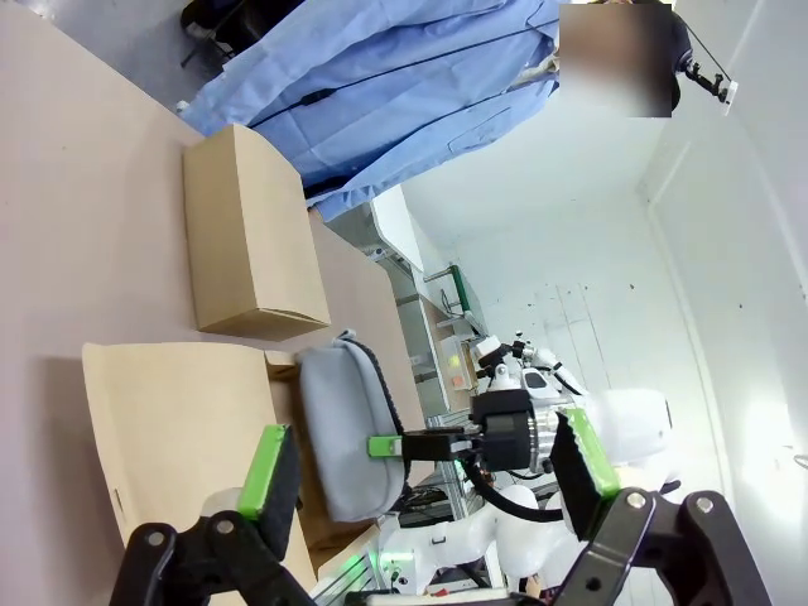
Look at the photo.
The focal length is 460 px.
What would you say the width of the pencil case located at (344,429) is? 10.3 centimetres
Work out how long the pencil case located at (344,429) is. 20.3 centimetres
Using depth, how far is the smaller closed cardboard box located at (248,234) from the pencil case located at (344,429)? 23.9 centimetres
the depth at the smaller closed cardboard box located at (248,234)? 47.3 centimetres
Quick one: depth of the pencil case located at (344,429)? 49.3 centimetres
